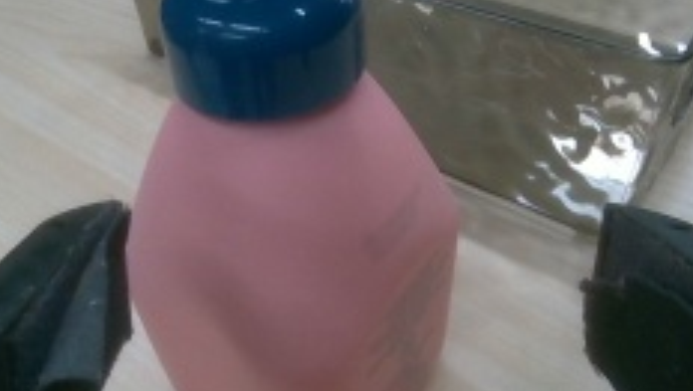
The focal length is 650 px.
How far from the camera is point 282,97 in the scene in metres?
0.112

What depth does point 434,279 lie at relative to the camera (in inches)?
6.27

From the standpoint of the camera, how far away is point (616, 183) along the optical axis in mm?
228

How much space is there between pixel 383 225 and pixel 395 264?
0.42 inches

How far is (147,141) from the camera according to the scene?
0.294m

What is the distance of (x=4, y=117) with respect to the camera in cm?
31.2

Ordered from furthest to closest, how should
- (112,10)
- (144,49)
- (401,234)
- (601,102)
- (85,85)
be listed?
1. (112,10)
2. (144,49)
3. (85,85)
4. (601,102)
5. (401,234)

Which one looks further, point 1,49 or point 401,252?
point 1,49

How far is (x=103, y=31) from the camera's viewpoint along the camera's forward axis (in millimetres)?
371

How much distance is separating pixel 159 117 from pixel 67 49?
97 mm

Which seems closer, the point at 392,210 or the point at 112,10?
the point at 392,210

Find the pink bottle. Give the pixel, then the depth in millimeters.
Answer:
(303, 285), 126 millimeters

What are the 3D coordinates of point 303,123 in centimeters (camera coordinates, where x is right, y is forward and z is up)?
(-0.8, 11.7, 1.3)

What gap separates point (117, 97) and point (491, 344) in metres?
0.218

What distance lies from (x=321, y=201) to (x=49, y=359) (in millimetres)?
61

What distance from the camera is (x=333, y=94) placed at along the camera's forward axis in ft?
0.384

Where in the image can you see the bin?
(566, 31)

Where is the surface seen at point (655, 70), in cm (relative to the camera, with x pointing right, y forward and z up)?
(8.8, 19.2, 3.6)

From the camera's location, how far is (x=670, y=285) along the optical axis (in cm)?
8.4
